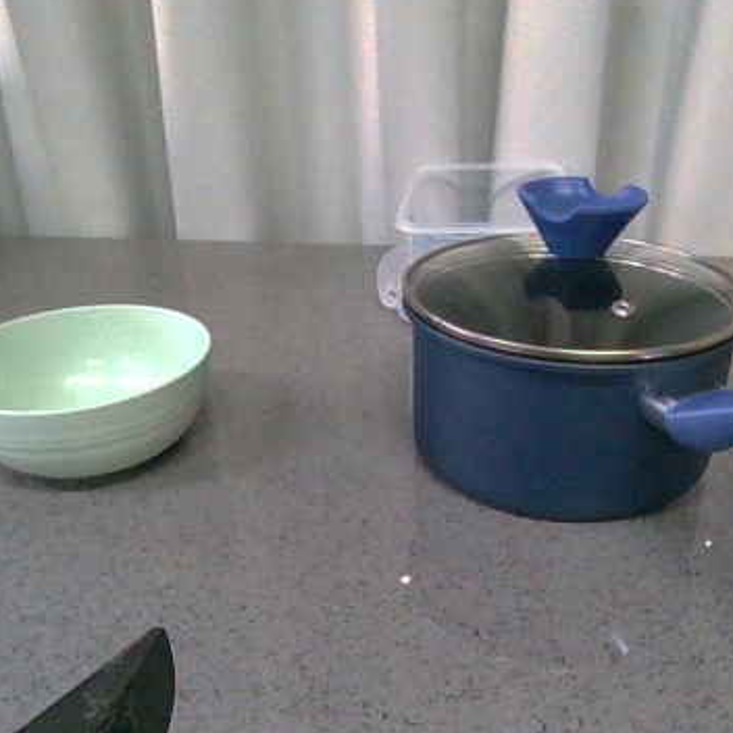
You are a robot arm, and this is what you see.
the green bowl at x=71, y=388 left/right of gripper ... left
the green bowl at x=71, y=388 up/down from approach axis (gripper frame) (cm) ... down by 13
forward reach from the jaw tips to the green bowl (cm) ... 36
